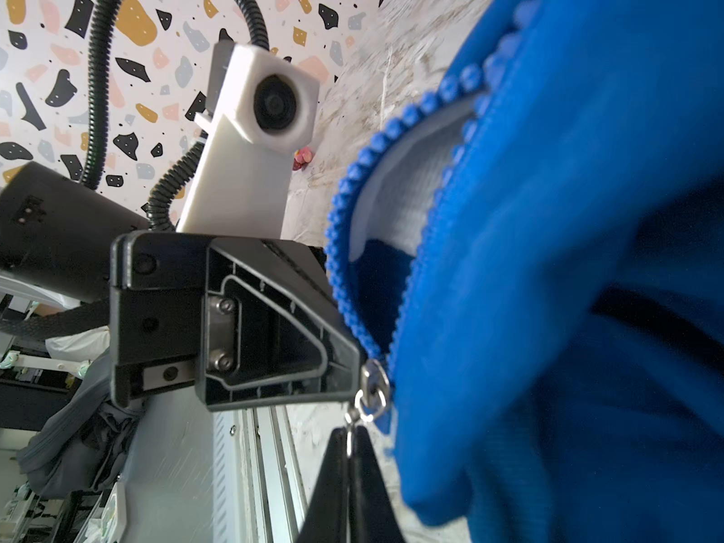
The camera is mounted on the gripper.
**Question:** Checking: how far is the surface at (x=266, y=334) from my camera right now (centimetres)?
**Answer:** It's about 12.7 centimetres away.

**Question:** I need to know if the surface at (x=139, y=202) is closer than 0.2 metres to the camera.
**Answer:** no

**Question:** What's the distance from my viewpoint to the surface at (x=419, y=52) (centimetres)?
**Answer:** The depth is 35.0 centimetres.

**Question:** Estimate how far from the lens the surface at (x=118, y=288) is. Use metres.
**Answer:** Somewhere near 0.108 metres.

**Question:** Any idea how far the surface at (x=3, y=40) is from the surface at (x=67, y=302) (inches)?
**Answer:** Around 21.8 inches.

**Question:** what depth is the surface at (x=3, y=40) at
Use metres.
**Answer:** Somewhere near 0.419 metres.

